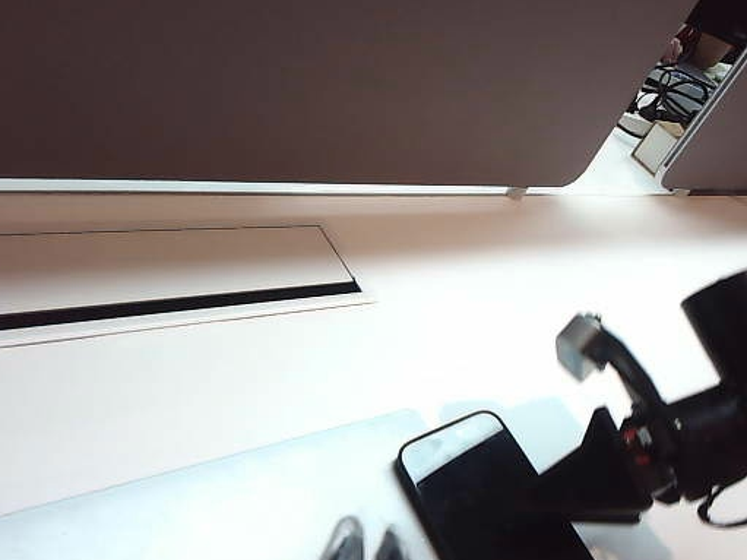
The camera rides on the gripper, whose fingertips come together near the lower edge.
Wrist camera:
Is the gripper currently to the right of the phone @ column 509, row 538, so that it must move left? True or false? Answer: false
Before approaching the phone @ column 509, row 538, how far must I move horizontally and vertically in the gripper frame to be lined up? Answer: Go 5.6 centimeters to the right and 27.1 centimeters down.
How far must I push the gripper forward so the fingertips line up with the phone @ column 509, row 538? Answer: Roughly 23.6 centimeters ahead of the tips.
